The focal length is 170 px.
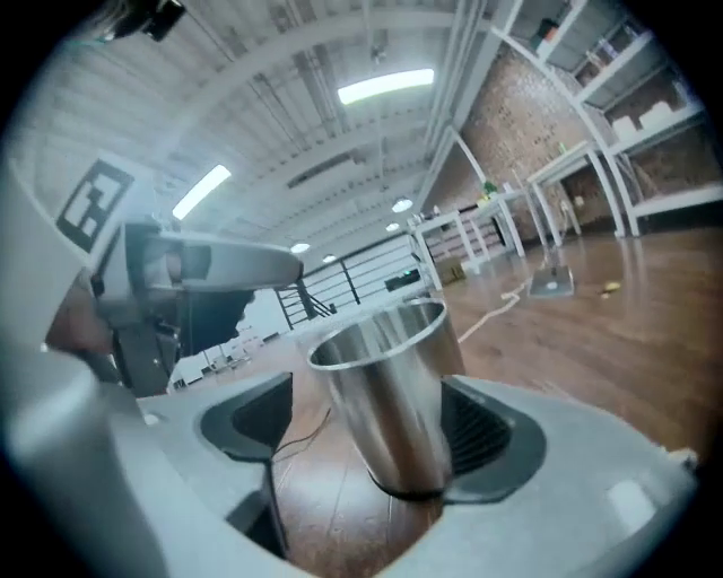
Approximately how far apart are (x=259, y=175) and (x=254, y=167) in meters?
0.225

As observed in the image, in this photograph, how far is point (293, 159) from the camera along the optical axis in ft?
7.965

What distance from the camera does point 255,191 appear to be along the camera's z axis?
8.379 feet

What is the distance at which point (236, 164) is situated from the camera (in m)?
1.935

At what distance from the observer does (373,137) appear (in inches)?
90.88

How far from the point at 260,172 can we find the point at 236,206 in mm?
813

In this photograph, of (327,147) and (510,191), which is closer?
(510,191)

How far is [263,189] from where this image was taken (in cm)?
254.2

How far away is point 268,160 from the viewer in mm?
2224

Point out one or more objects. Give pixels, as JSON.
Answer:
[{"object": "wastebasket", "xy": [397, 394]}]

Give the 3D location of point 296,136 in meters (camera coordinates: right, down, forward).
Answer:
(-1.060, -2.378, 2.015)

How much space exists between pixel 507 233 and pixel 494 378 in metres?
3.058

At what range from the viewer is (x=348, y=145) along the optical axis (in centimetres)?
235.1

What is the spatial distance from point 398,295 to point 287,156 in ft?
9.980

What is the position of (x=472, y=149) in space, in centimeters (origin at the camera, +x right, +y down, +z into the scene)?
(194.6, -250.0, 223.5)

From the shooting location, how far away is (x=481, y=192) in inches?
104.47
